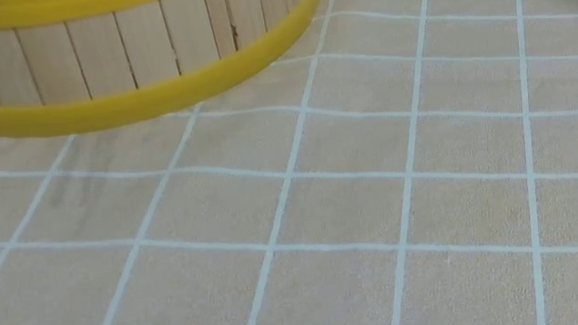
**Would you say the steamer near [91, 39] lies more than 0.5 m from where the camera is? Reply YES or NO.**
NO.

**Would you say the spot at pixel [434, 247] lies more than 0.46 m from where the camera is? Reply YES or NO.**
NO.

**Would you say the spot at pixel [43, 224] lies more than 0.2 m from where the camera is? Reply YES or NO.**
YES.

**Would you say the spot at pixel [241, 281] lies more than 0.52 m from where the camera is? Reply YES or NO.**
NO.

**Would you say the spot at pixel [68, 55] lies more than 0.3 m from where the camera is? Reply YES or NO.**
YES.

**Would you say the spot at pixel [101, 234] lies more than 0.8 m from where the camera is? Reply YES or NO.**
NO.

